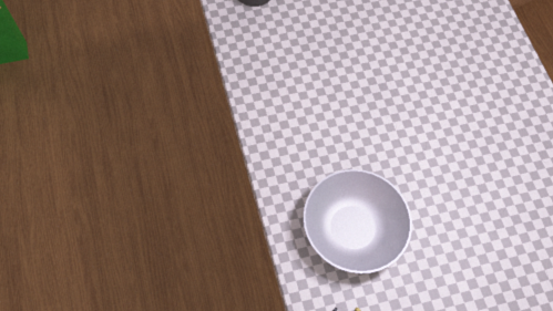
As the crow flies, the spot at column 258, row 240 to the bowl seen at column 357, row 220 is 75.3 cm.
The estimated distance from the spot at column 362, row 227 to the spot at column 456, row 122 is 28.7 cm.
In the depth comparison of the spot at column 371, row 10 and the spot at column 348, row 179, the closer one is the spot at column 348, row 179.
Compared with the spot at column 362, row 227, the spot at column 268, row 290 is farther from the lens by 65.6 cm.
